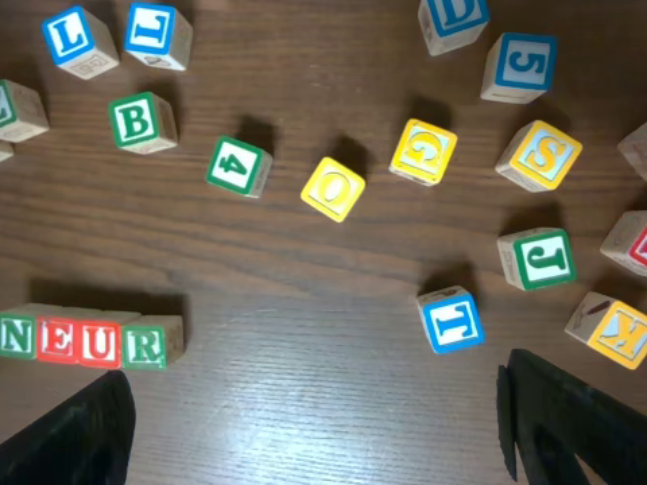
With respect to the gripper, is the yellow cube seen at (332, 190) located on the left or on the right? Right, as far as I can tell.
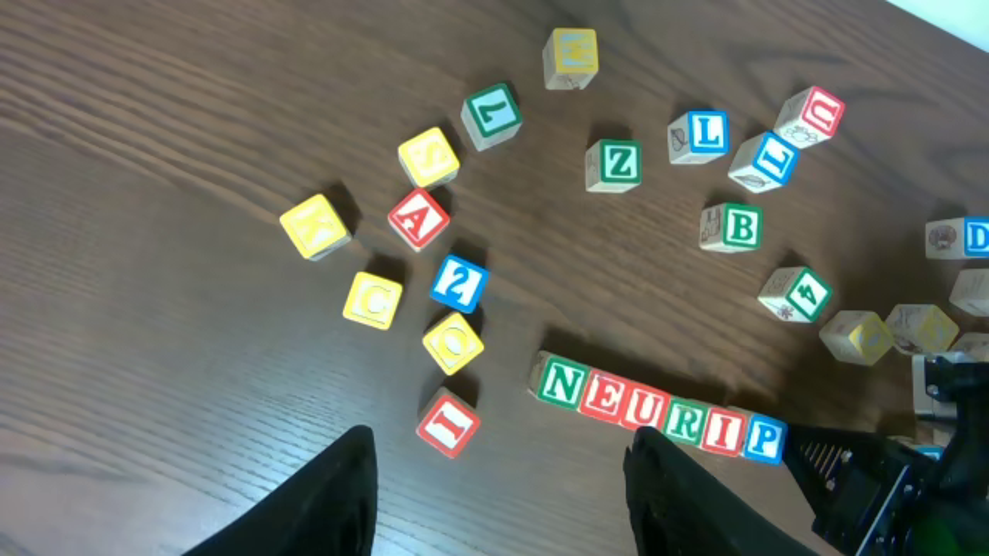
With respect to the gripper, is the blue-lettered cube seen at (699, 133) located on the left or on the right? Right, as far as I can tell.
